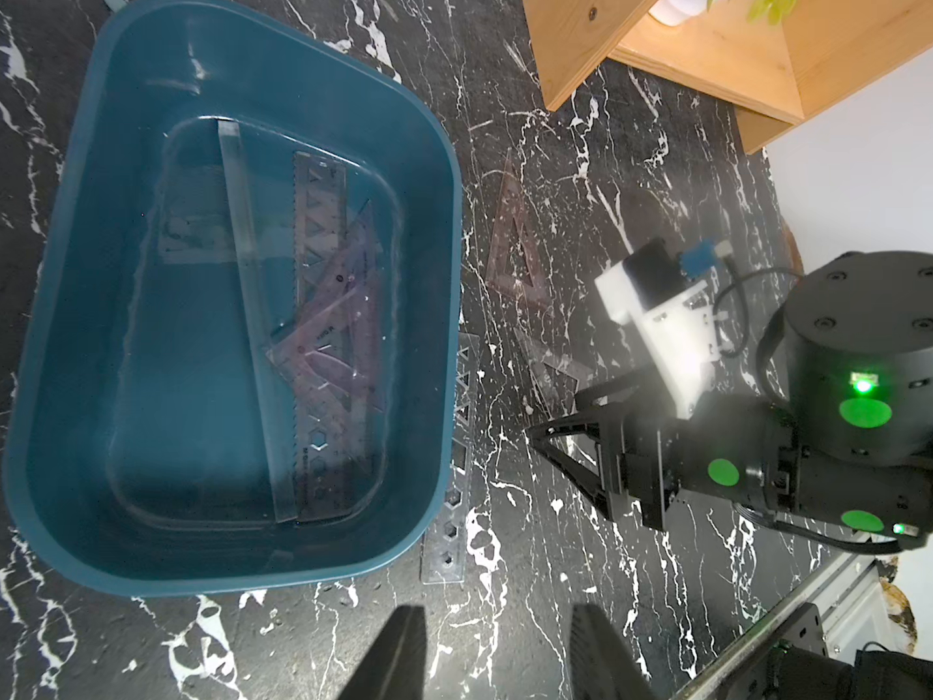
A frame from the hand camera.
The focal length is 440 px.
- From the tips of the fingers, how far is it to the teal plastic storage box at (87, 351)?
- 0.21 metres in a straight line.
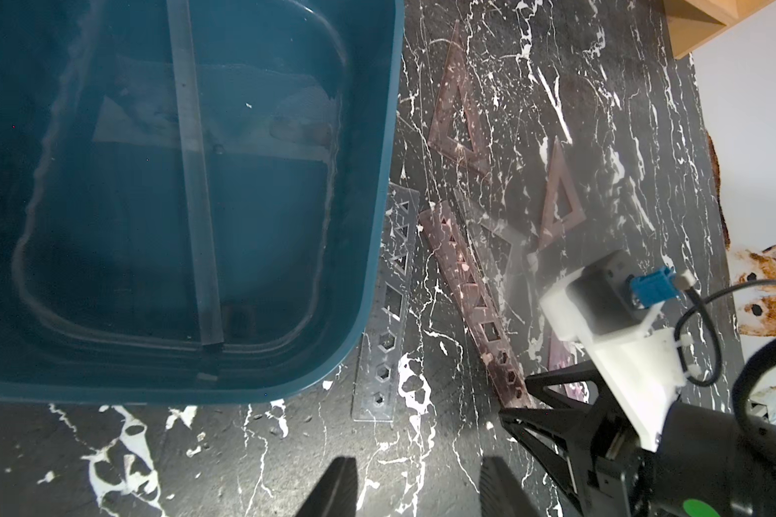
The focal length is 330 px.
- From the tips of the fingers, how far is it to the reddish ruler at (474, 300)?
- 0.19 metres in a straight line.
